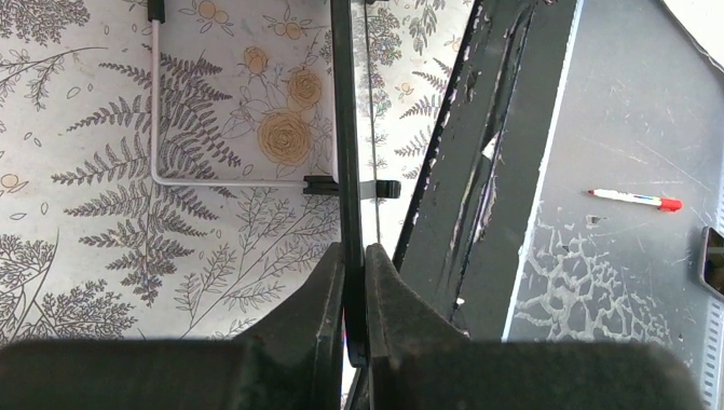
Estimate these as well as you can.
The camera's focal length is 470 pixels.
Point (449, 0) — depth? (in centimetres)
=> 41.3 centimetres
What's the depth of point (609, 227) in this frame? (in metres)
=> 0.493 metres
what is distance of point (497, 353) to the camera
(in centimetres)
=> 3.3 centimetres
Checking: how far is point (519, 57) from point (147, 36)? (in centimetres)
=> 33.5 centimetres
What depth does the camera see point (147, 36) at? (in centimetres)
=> 28.5 centimetres
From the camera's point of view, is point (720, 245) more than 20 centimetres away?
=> yes
